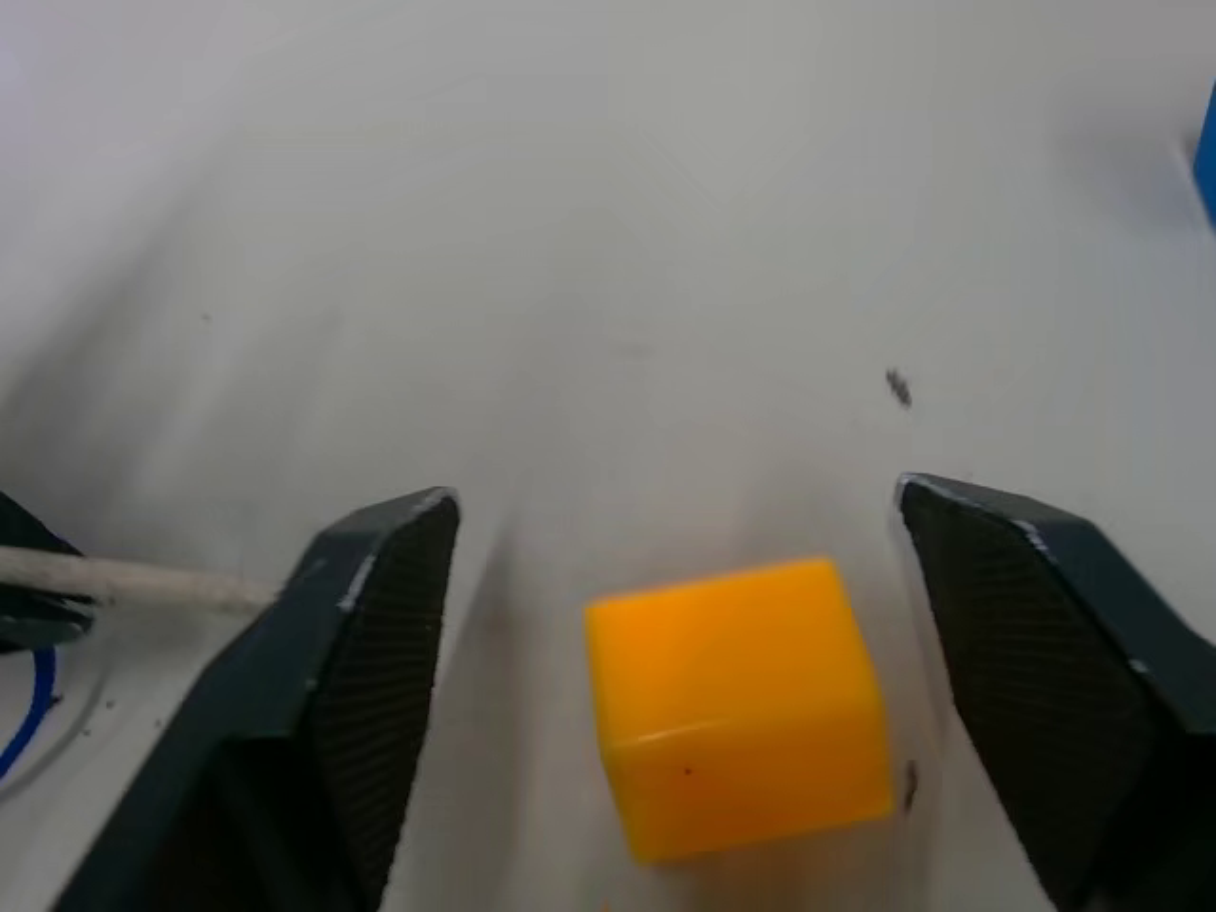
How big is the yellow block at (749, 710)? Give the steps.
Actual size ≈ 3.2 cm
Opposite edges: (599, 739), (879, 685)
Apparent size = √((879 − 599)² + (739 − 685)²) = 285 px
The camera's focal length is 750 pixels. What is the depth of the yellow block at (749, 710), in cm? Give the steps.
Depth = focal length × actual size ÷ apparent size = 750 × 3.2 ÷ 285 = 8.4 cm
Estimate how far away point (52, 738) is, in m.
0.124
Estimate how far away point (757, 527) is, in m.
0.118
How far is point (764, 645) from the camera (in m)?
0.086
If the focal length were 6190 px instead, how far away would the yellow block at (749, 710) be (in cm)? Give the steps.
Depth = focal length × actual size ÷ apparent size = 6190 × 3.2 ÷ 285 = 69.5 cm
